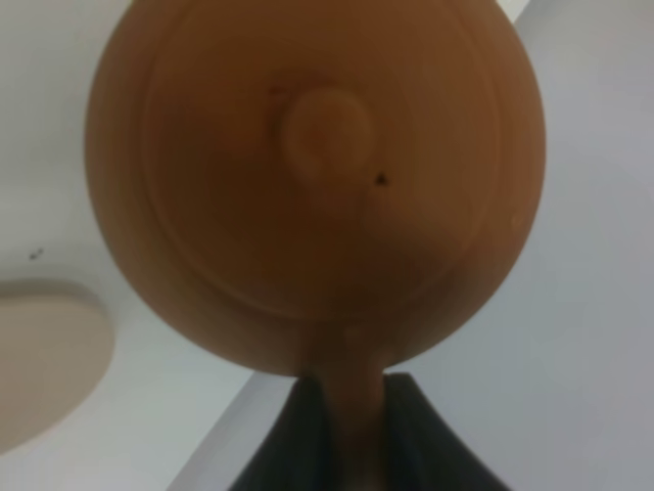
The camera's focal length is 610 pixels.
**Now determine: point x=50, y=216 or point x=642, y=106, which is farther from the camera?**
Point x=642, y=106.

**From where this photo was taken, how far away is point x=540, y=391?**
Roughly 0.406 m.

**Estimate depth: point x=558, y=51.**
Roughly 0.374 m.

